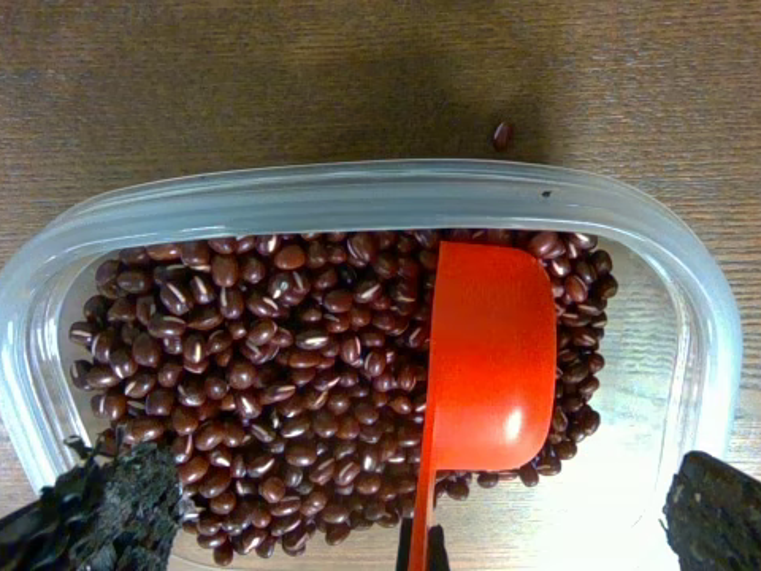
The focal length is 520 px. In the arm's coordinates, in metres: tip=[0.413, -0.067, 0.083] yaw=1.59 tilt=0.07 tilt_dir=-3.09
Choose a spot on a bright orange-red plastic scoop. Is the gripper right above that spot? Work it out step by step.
Bright orange-red plastic scoop: pixel (493, 308)
Going straight down, the gripper lands at: (431, 408)
Gap right in the image: about 0.013 m
Gap up in the image: about 0.021 m
Image right, in the arm's axes = (cos(yaw), sin(yaw)) = (cos(1.59), sin(1.59)) = (-0.019, 1.000)
Image up, in the arm's axes = (-sin(yaw), cos(yaw)) = (-1.000, -0.019)
Move = gap right * image right + gap up * image up = 0.013 * (-0.019, 1.000) + 0.021 * (-1.000, -0.019) = (-0.021, 0.013) m
Goal = tip + move = (0.413, -0.067) + (-0.021, 0.013) = (0.392, -0.054) m
Length of the move = sqrt((-0.021)^2 + 0.013^2) = 0.025 m
Lined up (within 0.02 m)? 0.025 >= 0.02, so no
